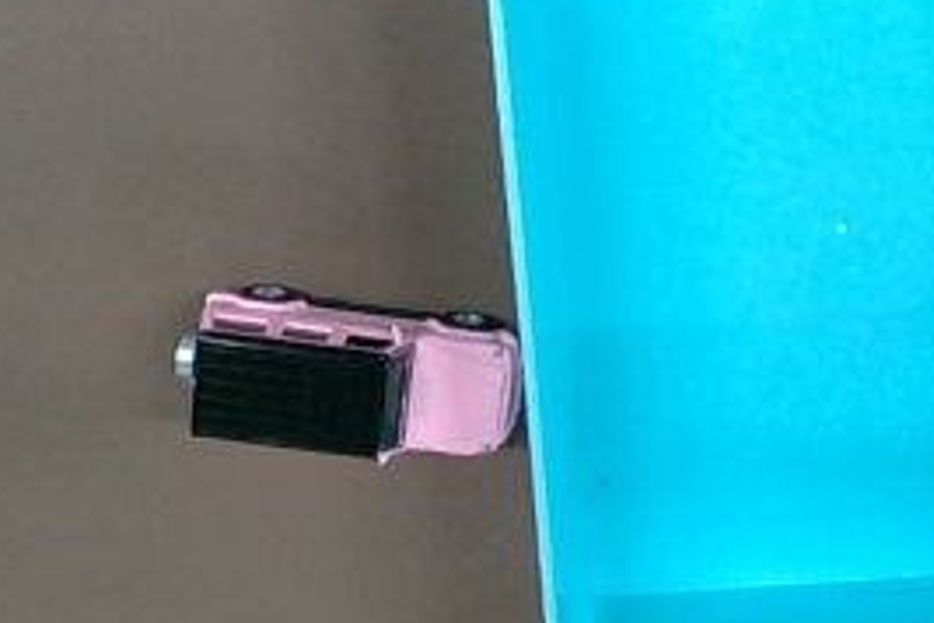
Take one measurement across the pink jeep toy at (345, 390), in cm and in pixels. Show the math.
Actual span ≈ 5.8 cm
Edges: (337, 454), (357, 305)
Span in pixels = √((357 - 337)² + (454 - 305)²) = 150 px
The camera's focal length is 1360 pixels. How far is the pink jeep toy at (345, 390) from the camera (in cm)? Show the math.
Distance from the camera = focal length · actual span / span in pixels = 1360 · 5.8 / 150 = 52.6 cm
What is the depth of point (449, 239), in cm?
54.2
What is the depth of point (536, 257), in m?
0.472
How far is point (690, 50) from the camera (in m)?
0.522
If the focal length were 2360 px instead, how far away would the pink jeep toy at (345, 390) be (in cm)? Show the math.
Distance from the camera = focal length · actual span / span in pixels = 2360 · 5.8 / 150 = 91.3 cm
